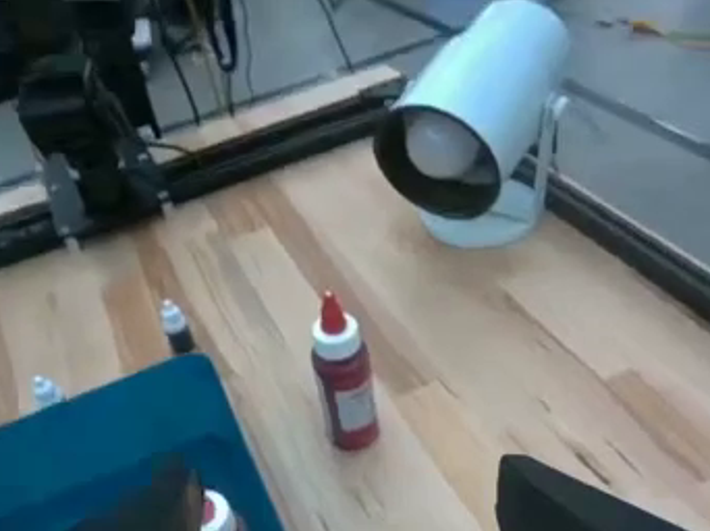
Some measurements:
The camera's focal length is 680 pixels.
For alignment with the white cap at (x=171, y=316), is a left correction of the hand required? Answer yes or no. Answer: Yes
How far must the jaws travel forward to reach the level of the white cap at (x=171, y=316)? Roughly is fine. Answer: The white cap at (x=171, y=316) is 17 in ahead.
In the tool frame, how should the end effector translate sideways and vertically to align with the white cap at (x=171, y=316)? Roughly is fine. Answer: It's 4 in left and 4 in down.
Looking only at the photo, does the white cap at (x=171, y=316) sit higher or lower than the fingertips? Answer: In the photo, the white cap at (x=171, y=316) appears higher than the fingertips.
